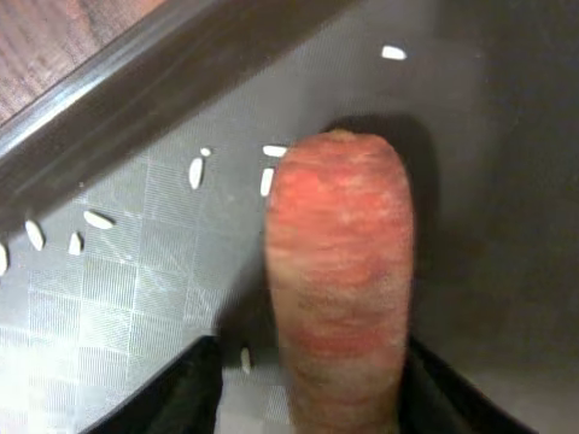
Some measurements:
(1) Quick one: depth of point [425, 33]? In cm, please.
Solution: 7.3
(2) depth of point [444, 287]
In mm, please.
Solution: 89
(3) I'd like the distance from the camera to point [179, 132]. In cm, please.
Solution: 8.1
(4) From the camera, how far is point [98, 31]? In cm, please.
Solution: 7.9
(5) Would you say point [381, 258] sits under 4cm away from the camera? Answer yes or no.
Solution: No.
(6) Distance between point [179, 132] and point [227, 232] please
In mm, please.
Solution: 23
